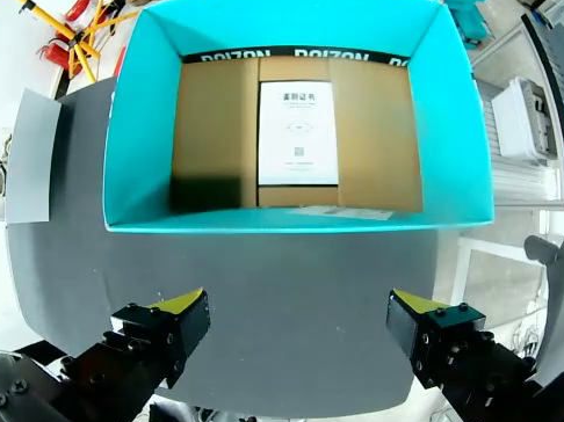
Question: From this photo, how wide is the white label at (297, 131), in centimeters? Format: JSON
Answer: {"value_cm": 11.2}

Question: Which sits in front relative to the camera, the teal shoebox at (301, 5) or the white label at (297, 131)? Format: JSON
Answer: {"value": "teal shoebox"}

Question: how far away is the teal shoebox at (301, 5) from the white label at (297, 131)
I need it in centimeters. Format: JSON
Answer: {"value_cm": 18.5}

